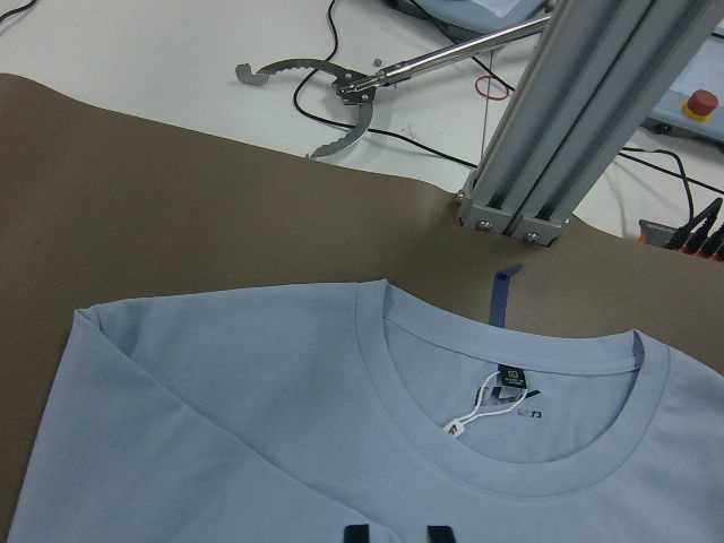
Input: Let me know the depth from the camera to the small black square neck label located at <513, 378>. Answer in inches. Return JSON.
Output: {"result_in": 11.9}
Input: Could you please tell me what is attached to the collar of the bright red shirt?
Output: The shirt is actually light blue, and its collar has a small black label with a white cord looped through it.
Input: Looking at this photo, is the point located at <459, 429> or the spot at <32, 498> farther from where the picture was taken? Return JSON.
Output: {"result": "point located at <459, 429>"}
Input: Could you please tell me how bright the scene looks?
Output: Evenly and clearly lit
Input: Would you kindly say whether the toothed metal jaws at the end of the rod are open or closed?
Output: They are open
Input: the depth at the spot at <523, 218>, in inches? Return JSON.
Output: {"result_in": 13.2}
